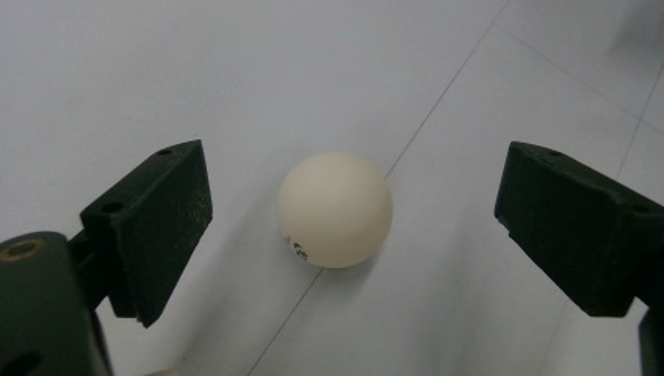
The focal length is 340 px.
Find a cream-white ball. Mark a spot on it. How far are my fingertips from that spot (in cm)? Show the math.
Where the fingertips would meet: at (346, 173), depth ≈ 10.8 cm
Cream-white ball: at (335, 209), depth ≈ 10.1 cm
Forward = object depth - fingertip depth = 10.1 - 10.8 = -0.7 cm
Right of the fingertips ≈ -0.3 cm
Down from the fingertips ≈ 1.1 cm
Total distance = sqrt(forward^2 + right^2 + down^2) = sqrt((-0.7)^2 + (-0.3)^2 + 1.1^2) = 1.3 cm
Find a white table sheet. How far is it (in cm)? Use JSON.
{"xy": [196, 71], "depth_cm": 15.0}
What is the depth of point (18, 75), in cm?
13.8
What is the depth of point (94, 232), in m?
0.063
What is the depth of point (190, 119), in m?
0.143
